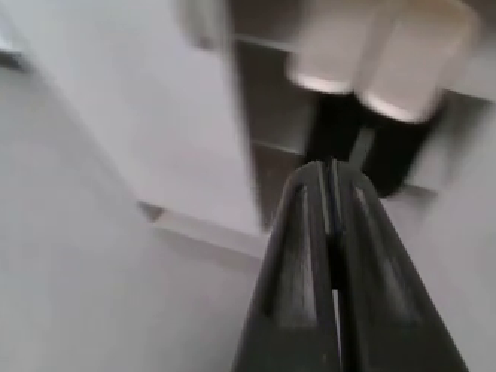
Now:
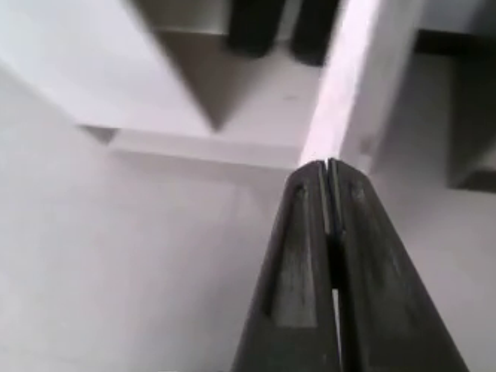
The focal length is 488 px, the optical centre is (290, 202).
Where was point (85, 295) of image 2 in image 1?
[101, 366]
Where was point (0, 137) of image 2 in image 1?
[55, 197]
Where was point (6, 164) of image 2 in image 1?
[54, 223]
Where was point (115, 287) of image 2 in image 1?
[132, 363]
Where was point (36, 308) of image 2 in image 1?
[49, 370]
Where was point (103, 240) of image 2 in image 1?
[131, 313]
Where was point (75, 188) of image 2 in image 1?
[114, 258]
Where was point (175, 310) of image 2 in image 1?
out of view
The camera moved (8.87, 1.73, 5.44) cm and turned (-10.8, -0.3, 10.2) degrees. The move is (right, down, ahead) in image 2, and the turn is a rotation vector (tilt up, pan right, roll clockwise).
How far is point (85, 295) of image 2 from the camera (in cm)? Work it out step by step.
Match in image 1: (101, 366)
Lens distortion: small
Without the rotation = (101, 366) rotated by (10.8, 0.3, -10.2) degrees = (136, 297)
Shift in x = 136 - 85 = 51 px
Pixels from centre = 136 - 290 = -154 px
Depth = (focal length * move right - pixels from centre * move ahead) / shift = (488 * 8.87 - (-154) * 5.44) / 51 = (4328.56 - (-837.76)) / 51 = 5166.32 / 51 = 101.3 cm
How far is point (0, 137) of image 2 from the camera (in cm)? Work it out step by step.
Match in image 1: (55, 197)
Lens distortion: small
Without the rotation = (55, 197) rotated by (10.8, 0.3, -10.2) degrees = (50, 147)
Shift in x = 50 - 0 = 50 px
Pixels from centre = 50 - 290 = -240 px
Depth = (focal length * move right - pixels from centre * move ahead) / shift = (488 * 8.87 - (-240) * 5.44) / 50 = (4328.56 - (-1305.6)) / 50 = 5634.16 / 50 = 112.7 cm
